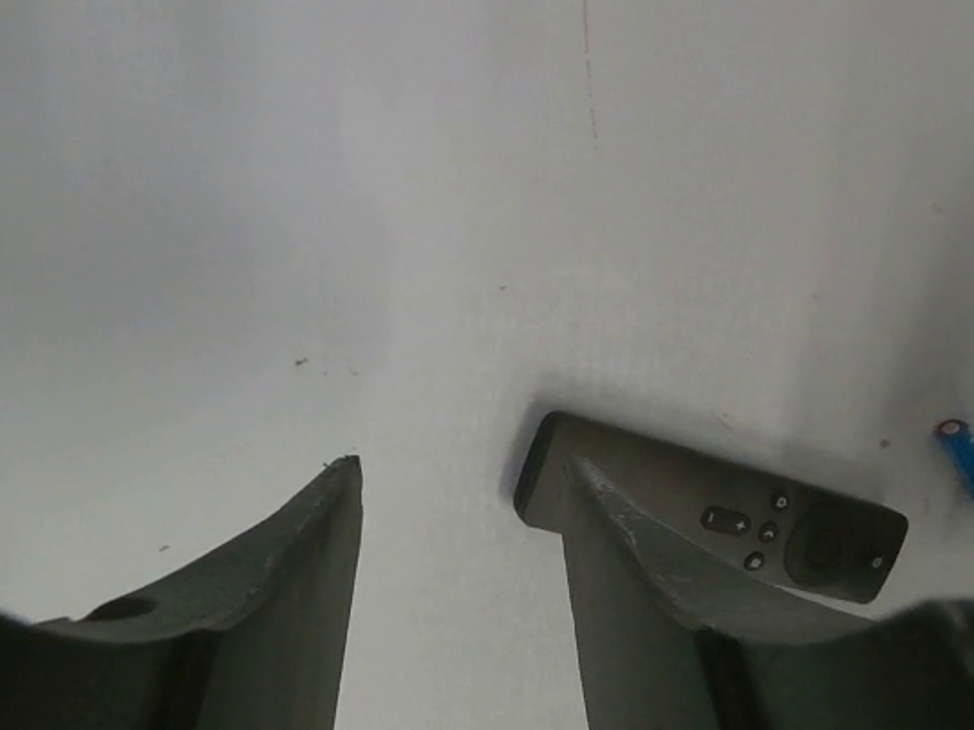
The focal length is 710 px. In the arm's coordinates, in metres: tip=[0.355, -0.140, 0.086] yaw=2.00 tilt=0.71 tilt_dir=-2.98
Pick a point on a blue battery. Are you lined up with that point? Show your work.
Blue battery: pixel (971, 465)
Spot straight below the gripper: (413, 386)
Offset right in the picture ≈ 0.213 m
Offset up in the picture ≈ -0.042 m
Picture right, in the arm's axes = (cos(yaw), sin(yaw)) = (cos(2.00), sin(2.00)) = (-0.416, 0.909)
Picture up, in the arm's axes = (-sin(yaw), cos(yaw)) = (-0.909, -0.416)
Move = offset right · picture right + offset up · picture up = 0.213 · (-0.416, 0.909) + (-0.042) · (-0.909, -0.416) = (-0.050, 0.211) m
New position = tip + move = (0.355, -0.140) + (-0.050, 0.211) = (0.305, 0.071) m
Length of the move = √((-0.050)² + 0.211²) = 0.217 m
Lined up (within 0.02 m)? 0.217 ≥ 0.02, so no
